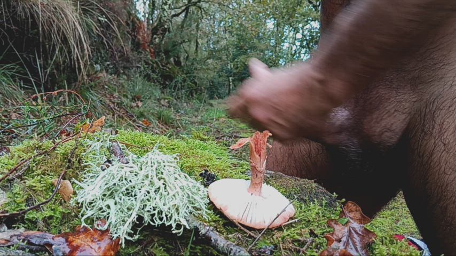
Test: the mushroom width greater than 5 inches?
1: No 2: Yes
1
depth from camera for the mushroom
1: 15.8 inches 2: 31.5 inches
1
how long is the branching lichen clump actually, not in the image
1: 8.8 inches 2: 4.2 inches
2
